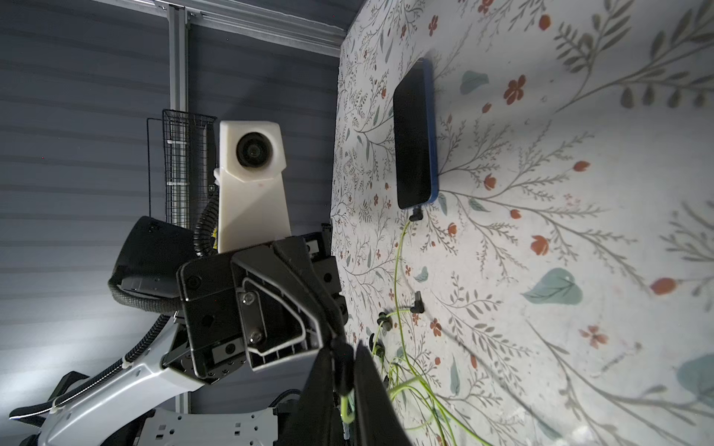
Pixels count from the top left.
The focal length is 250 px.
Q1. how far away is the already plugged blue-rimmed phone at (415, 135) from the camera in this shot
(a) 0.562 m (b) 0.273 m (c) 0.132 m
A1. b

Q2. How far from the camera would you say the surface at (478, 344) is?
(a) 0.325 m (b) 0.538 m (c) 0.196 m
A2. c

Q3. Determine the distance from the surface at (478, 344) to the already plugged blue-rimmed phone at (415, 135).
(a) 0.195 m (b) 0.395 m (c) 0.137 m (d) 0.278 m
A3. a

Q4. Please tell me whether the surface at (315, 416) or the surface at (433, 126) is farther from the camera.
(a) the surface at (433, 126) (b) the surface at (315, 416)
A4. a

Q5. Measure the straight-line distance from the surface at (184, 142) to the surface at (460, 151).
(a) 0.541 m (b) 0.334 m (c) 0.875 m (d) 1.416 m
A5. a

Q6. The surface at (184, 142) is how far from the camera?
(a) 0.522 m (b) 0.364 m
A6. a

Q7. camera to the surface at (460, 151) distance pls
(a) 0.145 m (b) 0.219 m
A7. b

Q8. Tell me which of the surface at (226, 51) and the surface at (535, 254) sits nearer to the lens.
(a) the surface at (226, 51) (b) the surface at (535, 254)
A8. b

